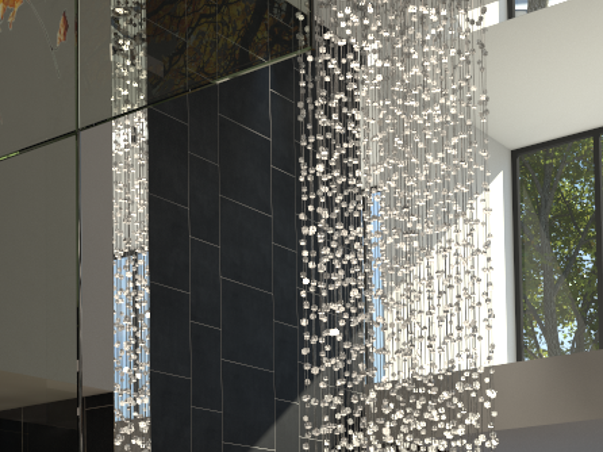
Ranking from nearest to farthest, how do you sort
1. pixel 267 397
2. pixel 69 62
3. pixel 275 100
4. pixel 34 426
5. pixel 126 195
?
pixel 34 426
pixel 69 62
pixel 126 195
pixel 267 397
pixel 275 100

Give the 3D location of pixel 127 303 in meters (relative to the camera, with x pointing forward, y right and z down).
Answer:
(7.33, -1.06, 0.48)

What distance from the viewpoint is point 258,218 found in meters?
8.54

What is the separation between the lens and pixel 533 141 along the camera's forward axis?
38.6 feet

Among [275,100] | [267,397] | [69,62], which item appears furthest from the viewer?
[275,100]

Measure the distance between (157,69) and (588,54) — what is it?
8.71m

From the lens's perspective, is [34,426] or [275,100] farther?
[275,100]

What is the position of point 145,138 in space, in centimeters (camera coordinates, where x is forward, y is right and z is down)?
(780, -97, -50)

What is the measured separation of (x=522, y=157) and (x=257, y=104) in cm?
397

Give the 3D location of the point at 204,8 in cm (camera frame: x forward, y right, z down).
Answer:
(180, -13, -29)

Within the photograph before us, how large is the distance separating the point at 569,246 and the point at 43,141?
9821 mm

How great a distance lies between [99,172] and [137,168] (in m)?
0.33

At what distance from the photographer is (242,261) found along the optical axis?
830cm

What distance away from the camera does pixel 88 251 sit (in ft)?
23.6

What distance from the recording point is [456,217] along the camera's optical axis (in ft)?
24.7

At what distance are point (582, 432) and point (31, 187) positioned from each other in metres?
7.51

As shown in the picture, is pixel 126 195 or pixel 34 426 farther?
pixel 126 195

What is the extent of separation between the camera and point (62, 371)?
1821 mm

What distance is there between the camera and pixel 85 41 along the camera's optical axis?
195 cm

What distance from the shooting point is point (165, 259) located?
7691mm

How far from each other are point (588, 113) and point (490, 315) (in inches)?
163

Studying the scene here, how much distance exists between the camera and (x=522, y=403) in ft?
28.2
